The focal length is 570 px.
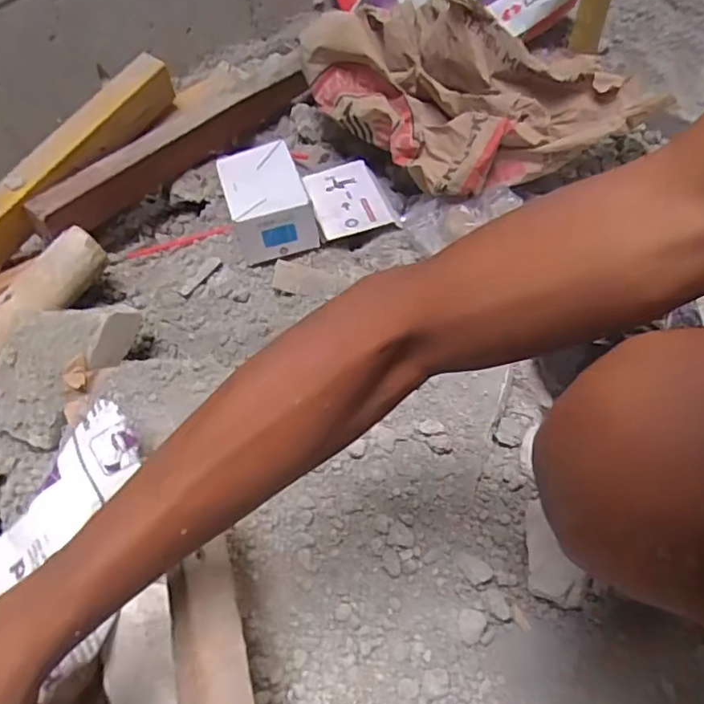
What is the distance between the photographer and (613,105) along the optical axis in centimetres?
75.5

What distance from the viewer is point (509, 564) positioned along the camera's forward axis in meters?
0.521

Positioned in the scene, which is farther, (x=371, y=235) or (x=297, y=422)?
(x=371, y=235)

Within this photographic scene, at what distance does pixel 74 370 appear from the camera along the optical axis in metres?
0.603

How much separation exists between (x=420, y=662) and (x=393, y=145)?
615 mm

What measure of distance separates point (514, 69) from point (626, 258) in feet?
2.145

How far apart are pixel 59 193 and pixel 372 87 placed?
0.434 meters

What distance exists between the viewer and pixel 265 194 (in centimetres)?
74.2

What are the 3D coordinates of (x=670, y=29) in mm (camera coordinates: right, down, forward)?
(555, -560, 978)

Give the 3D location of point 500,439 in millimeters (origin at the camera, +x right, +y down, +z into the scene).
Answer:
(165, 97, 622)

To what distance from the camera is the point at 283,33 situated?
1.066 metres

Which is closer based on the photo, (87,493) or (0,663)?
(0,663)

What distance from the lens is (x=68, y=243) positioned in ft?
2.286

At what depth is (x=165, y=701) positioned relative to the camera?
0.442m

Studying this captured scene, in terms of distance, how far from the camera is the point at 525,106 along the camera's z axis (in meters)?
0.751

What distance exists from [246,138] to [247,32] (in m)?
0.221

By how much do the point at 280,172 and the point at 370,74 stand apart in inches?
7.55

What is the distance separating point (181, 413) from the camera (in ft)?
1.884

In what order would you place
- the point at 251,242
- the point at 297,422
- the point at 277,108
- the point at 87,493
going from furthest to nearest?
1. the point at 277,108
2. the point at 251,242
3. the point at 87,493
4. the point at 297,422

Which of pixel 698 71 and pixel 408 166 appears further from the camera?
pixel 698 71

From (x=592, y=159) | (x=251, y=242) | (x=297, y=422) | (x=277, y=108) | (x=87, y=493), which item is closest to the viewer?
(x=297, y=422)

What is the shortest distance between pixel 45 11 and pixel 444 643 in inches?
35.13

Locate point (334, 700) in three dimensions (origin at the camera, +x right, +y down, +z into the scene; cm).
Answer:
(-1.4, 29.0, 47.1)
